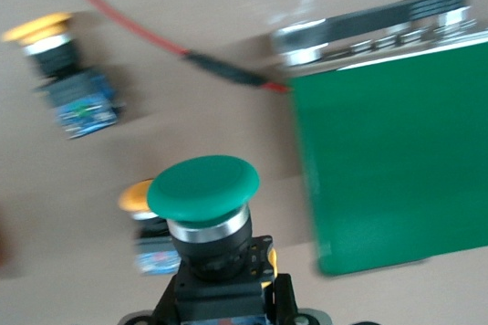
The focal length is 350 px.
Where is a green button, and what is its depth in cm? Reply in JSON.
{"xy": [202, 188], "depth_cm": 12.0}
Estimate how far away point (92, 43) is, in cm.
25.0
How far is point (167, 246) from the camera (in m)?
0.29
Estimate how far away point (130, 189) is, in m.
0.28
